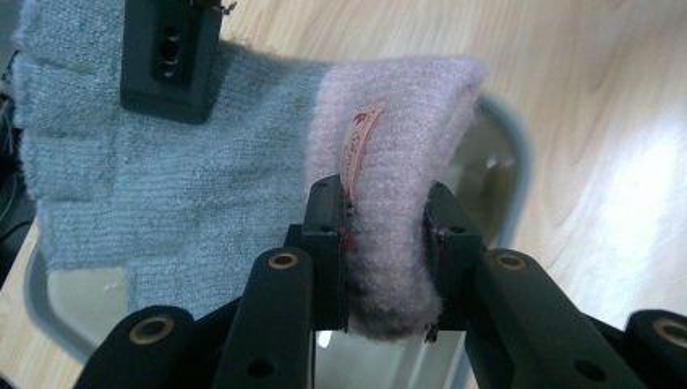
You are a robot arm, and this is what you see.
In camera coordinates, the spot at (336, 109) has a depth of 12.0 cm.
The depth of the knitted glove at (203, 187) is 12.8 cm.
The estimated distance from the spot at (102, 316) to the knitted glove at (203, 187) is 17.7 cm.
